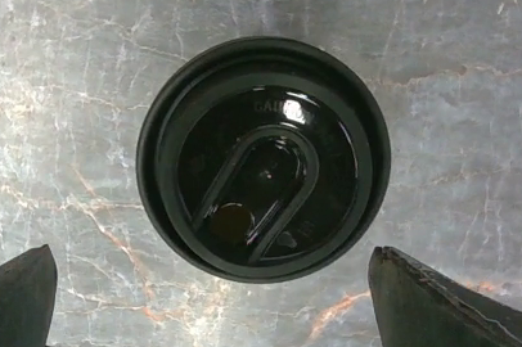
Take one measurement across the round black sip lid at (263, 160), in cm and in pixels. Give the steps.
Real span ≈ 8.6 cm
Opposite edges: (153, 105), (374, 216)
Span in the image = √((374 - 153)² + (216 - 105)²) = 247 px
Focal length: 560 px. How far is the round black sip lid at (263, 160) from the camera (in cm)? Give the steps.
Depth = focal length × real span / span in the image = 560 × 8.6 / 247 = 19.5 cm
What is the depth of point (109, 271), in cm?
33.0
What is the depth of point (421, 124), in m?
0.302
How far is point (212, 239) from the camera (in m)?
0.189
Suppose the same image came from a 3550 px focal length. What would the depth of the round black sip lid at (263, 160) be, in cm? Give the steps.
Depth = focal length × real span / span in the image = 3550 × 8.6 / 247 = 123.6 cm
